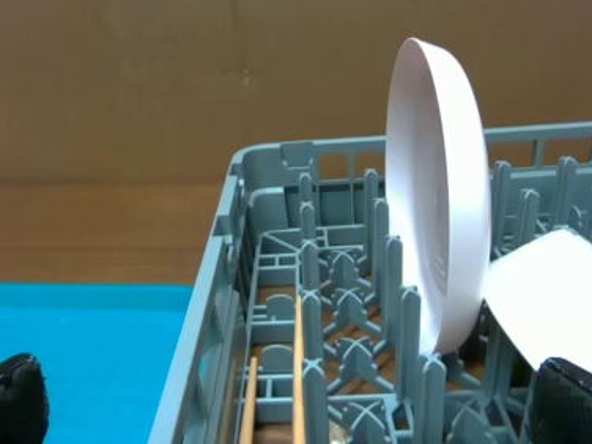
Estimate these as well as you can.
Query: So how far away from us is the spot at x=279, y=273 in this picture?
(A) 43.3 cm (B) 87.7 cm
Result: (A)
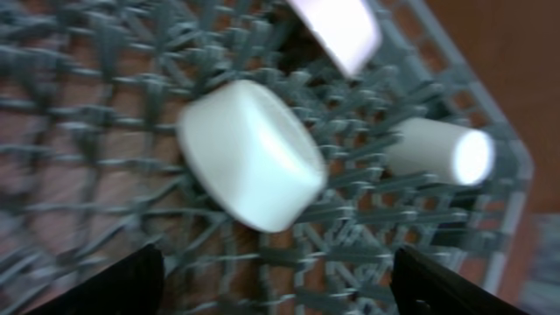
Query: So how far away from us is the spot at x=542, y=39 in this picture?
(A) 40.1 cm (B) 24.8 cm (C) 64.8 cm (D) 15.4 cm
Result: (A)
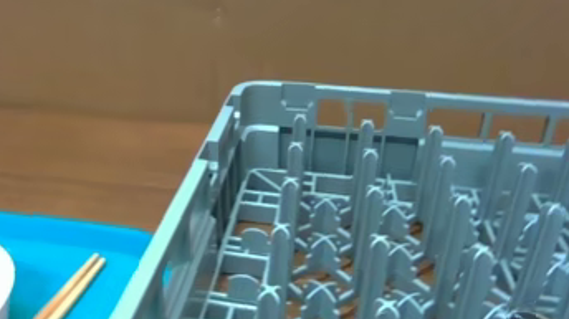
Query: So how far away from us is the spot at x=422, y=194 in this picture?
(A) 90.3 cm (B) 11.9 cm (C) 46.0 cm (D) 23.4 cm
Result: (C)
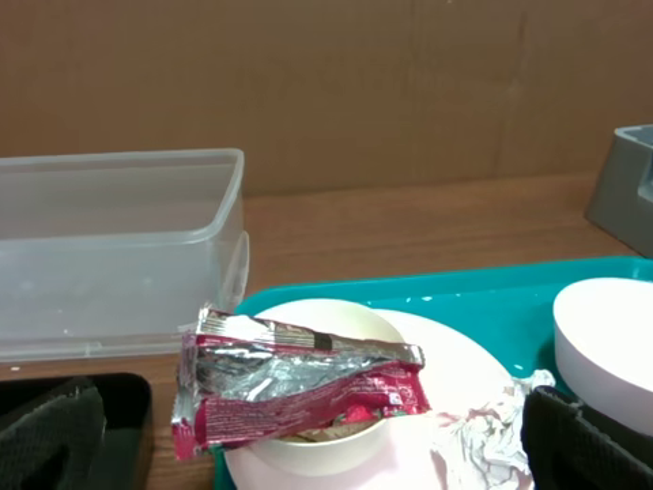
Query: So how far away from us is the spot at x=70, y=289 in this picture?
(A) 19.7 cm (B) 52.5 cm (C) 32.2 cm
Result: (C)
